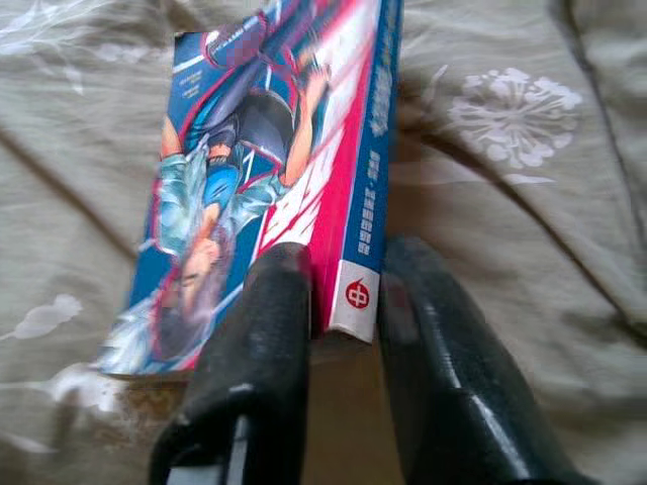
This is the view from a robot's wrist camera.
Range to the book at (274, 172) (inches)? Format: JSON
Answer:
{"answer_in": 6.3}
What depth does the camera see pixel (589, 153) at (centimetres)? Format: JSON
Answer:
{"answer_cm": 17.4}
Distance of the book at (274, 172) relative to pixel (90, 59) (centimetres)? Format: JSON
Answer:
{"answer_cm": 18.0}
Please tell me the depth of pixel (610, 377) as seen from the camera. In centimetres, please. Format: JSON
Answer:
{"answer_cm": 15.7}
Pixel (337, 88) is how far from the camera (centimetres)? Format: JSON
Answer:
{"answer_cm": 14.1}
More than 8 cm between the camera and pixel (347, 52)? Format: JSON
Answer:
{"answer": true}
